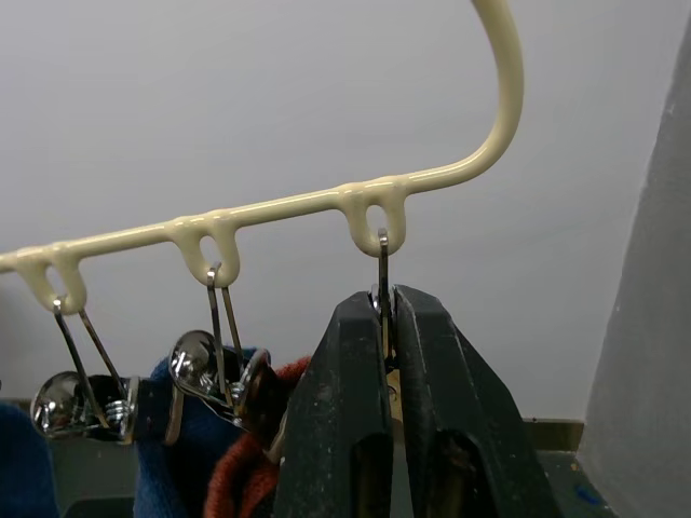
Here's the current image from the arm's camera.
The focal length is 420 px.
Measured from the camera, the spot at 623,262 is 74.7 cm away.
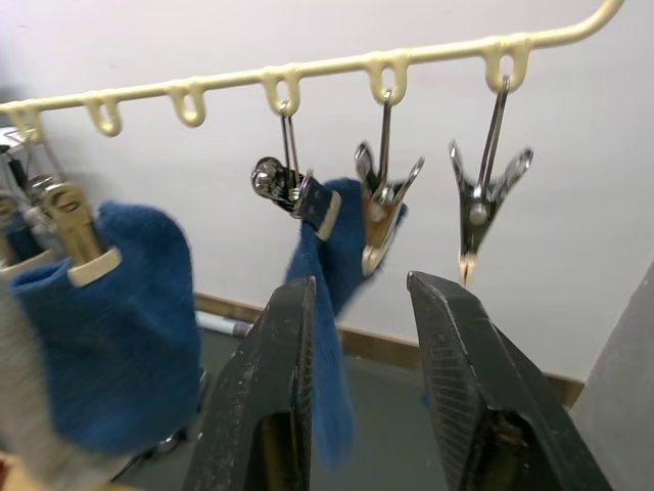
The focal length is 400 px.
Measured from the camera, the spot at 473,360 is 6.7 cm away.
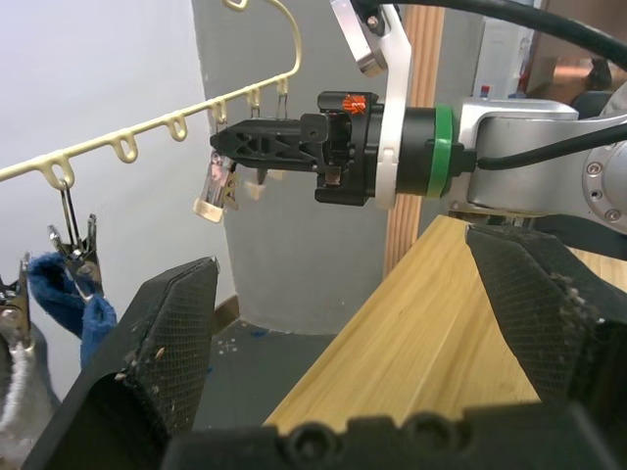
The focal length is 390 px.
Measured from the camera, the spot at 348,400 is 33.8 cm away.
